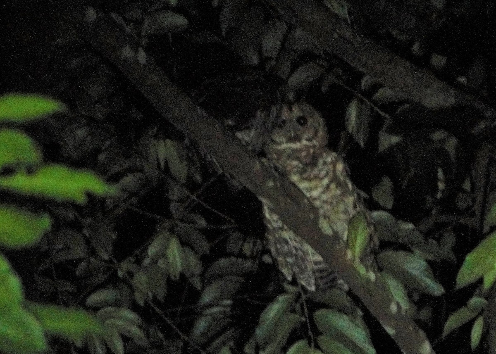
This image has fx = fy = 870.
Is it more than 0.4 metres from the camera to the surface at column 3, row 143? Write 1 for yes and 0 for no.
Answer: 1
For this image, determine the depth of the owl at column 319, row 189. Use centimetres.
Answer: 172.8 centimetres
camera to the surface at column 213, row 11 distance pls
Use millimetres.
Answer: 1634 millimetres
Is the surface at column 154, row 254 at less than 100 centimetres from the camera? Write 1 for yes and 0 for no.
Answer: 0
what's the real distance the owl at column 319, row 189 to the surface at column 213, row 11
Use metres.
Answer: 0.404 metres
